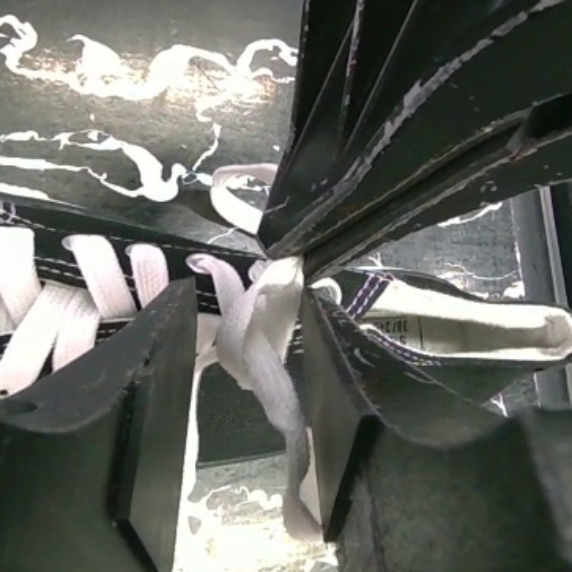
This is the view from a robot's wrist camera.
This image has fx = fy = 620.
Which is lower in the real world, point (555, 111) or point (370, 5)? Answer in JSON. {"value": "point (370, 5)"}
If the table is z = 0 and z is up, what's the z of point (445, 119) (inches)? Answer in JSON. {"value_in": 5.8}
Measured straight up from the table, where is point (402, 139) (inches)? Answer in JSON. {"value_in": 5.5}
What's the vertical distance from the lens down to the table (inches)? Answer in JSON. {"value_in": 8.6}
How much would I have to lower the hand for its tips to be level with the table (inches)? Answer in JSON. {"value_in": 3.1}
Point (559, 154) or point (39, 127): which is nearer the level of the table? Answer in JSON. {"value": "point (39, 127)"}
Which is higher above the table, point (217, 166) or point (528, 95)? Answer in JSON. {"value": "point (528, 95)"}
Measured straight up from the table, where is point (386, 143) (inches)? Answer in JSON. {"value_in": 5.4}
